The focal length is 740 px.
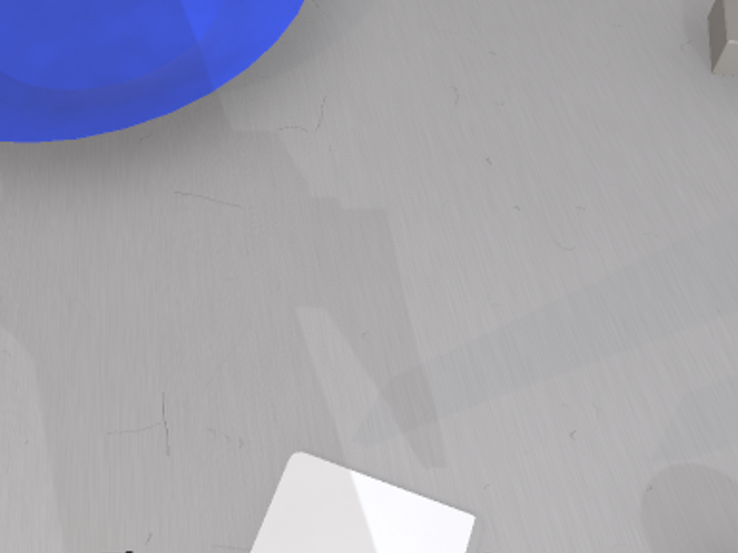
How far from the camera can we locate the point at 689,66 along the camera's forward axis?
0.277 metres

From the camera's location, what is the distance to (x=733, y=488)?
7.91 inches

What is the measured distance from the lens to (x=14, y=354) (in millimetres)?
225

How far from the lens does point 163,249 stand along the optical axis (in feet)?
0.796

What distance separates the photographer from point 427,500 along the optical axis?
0.656 ft

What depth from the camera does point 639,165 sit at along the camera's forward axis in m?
0.255

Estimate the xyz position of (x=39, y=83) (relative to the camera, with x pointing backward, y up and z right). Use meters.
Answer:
(-0.277, 0.074, -0.127)

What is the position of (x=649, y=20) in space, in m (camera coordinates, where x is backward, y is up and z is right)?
(-0.290, 0.100, 0.109)

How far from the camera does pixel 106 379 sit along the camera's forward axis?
22.0cm

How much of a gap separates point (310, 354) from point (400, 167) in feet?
0.248

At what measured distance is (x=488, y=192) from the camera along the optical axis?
25.1cm

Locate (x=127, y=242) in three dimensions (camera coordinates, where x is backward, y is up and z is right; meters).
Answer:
(-0.244, 0.011, -0.081)

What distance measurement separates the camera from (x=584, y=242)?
24.0 centimetres
